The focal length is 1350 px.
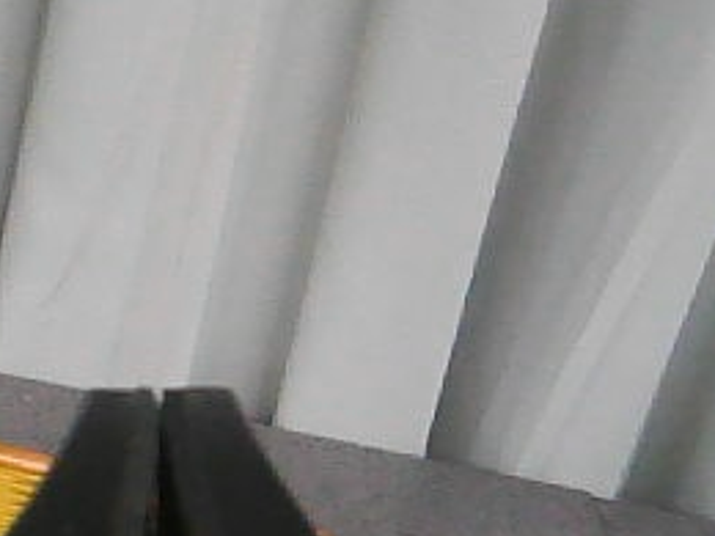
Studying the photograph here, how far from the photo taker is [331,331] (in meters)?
0.812

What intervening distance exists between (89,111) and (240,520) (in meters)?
0.666

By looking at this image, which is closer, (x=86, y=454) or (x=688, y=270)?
(x=86, y=454)

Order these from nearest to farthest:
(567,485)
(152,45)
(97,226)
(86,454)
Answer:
(86,454)
(152,45)
(97,226)
(567,485)

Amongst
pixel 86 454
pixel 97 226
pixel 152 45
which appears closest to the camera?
pixel 86 454

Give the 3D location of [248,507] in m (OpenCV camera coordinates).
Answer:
(-0.007, 0.016, 0.092)

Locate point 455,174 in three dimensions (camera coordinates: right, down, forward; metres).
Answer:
(0.053, -0.052, 0.758)

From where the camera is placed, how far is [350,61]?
2.487 ft

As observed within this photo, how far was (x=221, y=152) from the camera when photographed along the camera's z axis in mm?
754

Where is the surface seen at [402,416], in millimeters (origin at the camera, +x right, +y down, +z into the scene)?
(26, 89, 839)

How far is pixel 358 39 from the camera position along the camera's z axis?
0.751 m

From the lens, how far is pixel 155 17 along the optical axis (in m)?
0.707

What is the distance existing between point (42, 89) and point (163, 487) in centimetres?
66.7

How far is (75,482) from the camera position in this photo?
93 mm

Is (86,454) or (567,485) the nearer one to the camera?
(86,454)

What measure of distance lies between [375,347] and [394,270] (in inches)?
2.11

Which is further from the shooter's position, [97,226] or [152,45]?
[97,226]

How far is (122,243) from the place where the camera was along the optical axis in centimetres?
76.9

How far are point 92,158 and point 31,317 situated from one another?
0.363 ft

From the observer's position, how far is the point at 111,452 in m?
0.098

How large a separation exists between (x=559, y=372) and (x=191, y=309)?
218 mm

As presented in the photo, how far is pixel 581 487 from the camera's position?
0.885 meters

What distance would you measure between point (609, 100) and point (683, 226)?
0.269 feet
